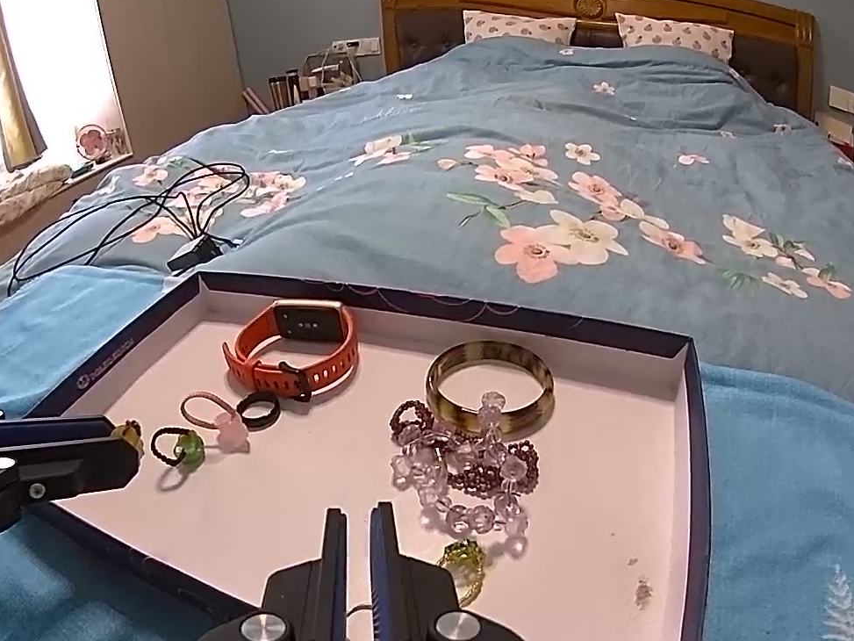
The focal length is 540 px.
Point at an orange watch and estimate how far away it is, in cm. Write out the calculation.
Pixel: (308, 320)
Edge pixels: (240, 383), (351, 314)
Span in pixels = √((351 − 240)² + (383 − 314)²) = 131 px
Physical span ≈ 6.9 cm
Depth = focal length × physical span / span in pixels = 540 × 6.9 / 131 = 28.4 cm
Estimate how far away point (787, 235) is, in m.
0.572
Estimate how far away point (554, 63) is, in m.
1.450
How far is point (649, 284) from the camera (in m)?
0.433
